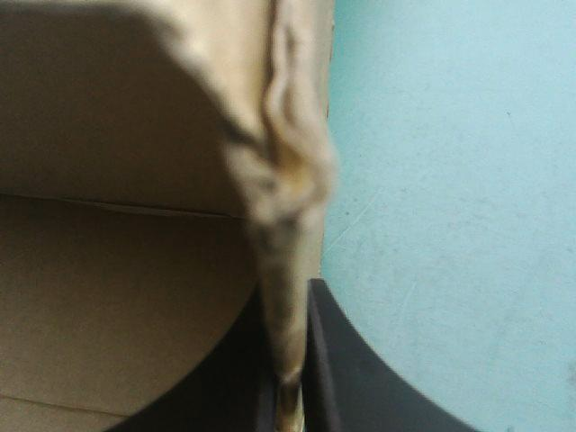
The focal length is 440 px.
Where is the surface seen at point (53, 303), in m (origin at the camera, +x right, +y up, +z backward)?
(-0.108, -0.050, -0.208)

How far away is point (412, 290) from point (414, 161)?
76 mm

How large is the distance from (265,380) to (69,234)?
0.18 metres

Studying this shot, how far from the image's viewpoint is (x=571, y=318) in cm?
19.8

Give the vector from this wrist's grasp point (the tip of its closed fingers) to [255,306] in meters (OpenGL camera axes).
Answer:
(-0.009, 0.007, 0.021)

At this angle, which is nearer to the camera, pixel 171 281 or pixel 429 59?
pixel 171 281

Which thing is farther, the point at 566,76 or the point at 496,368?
the point at 566,76

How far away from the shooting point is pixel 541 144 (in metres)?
0.25

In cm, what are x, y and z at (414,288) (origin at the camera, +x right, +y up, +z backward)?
(6.1, -4.5, -21.2)

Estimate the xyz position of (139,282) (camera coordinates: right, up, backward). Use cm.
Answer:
(-6.9, -4.1, -21.1)

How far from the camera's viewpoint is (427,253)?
221 millimetres

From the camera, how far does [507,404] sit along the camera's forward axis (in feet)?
0.60

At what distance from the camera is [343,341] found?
87mm

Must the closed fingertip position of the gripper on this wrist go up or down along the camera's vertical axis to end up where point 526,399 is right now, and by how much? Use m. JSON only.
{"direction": "down", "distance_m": 0.051}

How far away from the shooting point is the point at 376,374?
76 mm

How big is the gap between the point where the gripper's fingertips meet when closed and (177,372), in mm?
94

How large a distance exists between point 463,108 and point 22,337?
0.854 feet

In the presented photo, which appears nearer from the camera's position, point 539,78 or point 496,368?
point 496,368

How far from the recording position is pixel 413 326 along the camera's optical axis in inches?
7.98

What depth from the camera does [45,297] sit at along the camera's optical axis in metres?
0.21

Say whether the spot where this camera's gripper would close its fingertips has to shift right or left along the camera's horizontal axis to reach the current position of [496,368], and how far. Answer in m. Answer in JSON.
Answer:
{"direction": "right", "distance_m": 0.087}

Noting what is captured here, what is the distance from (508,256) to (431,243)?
0.04 metres

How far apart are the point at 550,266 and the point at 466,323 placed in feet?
0.17

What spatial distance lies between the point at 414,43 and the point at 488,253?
15.2cm

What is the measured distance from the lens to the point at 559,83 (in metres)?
0.27
